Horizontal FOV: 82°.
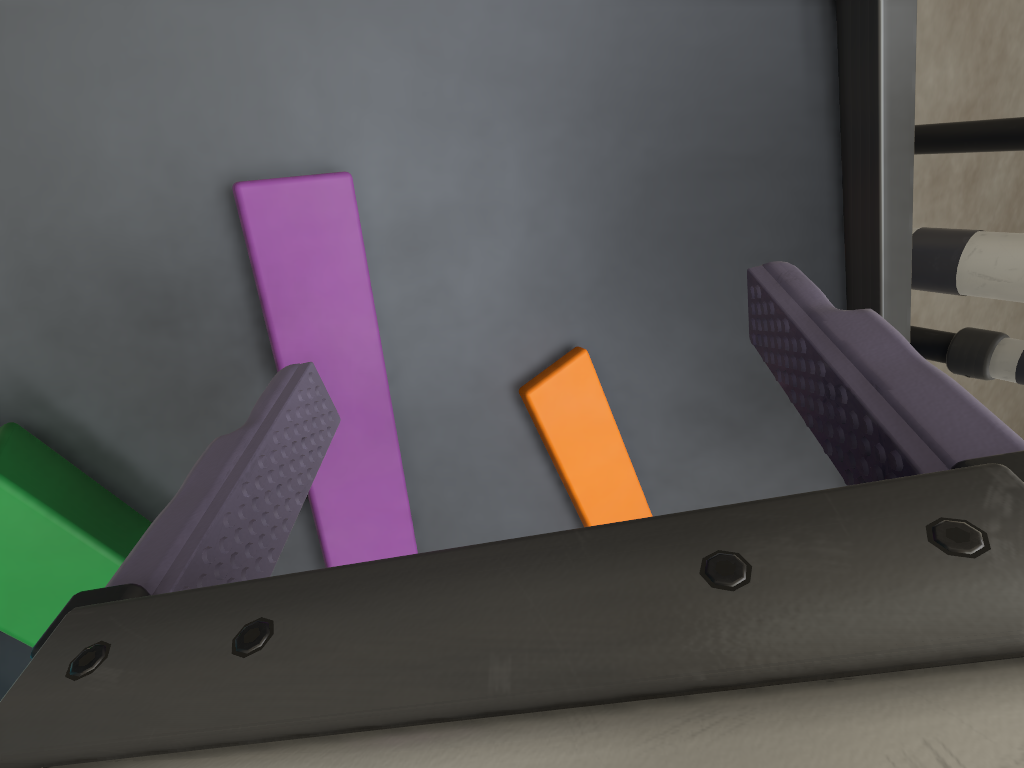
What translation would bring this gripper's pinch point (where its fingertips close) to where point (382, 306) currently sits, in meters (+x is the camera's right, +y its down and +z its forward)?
(-0.050, -0.019, 0.057)

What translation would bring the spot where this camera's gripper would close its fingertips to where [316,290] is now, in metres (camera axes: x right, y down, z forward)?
(-0.066, -0.021, 0.036)

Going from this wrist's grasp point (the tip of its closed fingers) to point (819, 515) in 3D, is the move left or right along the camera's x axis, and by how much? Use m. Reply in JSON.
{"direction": "right", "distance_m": 0.027}

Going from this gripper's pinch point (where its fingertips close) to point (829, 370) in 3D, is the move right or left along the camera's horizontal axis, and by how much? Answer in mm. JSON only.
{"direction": "right", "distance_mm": 51}

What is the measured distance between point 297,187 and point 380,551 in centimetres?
13.4

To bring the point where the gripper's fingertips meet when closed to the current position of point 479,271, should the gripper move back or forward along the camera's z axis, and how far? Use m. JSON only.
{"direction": "forward", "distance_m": 0.072}

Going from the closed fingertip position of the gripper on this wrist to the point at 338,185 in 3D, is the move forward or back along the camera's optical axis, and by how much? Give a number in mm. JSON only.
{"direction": "forward", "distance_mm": 31}

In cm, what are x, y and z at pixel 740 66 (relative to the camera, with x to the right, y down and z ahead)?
(10.2, -14.1, 26.2)

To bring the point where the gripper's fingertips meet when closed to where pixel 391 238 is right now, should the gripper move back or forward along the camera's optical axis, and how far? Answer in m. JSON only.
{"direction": "forward", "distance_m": 0.052}

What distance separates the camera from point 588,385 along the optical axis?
0.258 metres

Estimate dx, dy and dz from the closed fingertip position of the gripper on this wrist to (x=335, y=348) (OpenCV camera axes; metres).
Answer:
(-0.063, -0.003, 0.044)

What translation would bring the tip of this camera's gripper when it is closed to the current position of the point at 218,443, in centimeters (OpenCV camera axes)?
(-6.8, 2.2, -2.4)

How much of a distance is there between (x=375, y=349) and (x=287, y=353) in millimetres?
29

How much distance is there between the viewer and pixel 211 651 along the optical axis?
0.064 metres

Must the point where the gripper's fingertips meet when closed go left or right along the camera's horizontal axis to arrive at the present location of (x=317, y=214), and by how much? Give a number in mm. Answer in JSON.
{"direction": "left", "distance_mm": 64}

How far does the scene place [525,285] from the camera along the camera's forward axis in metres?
0.237

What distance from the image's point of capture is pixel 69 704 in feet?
0.206

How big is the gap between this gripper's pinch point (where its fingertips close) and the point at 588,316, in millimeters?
112

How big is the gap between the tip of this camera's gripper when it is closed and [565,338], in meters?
0.105
